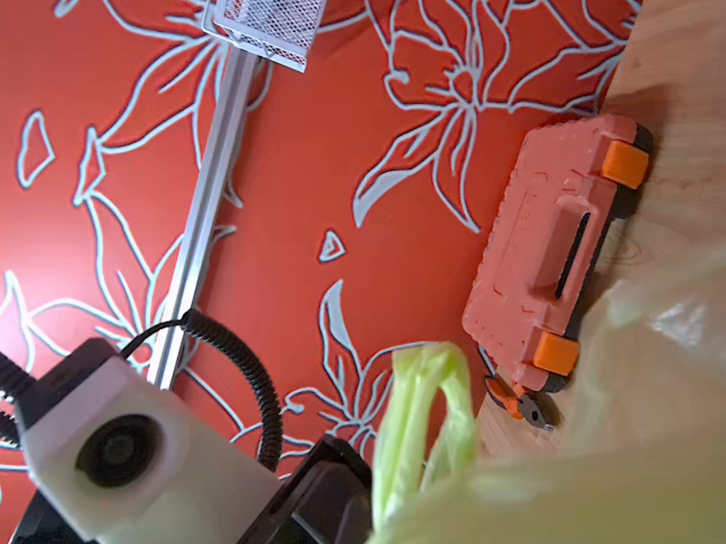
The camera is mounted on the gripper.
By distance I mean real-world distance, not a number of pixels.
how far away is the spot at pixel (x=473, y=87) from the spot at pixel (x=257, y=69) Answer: approximately 27.4 centimeters
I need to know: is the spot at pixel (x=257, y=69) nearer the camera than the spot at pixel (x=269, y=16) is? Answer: nope
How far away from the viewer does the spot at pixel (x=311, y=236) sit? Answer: approximately 63.7 centimeters
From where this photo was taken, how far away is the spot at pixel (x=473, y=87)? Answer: approximately 60.8 centimeters
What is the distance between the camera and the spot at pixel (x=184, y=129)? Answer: approximately 58.3 centimeters
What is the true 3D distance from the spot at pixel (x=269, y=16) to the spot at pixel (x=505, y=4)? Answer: approximately 32.8 centimeters
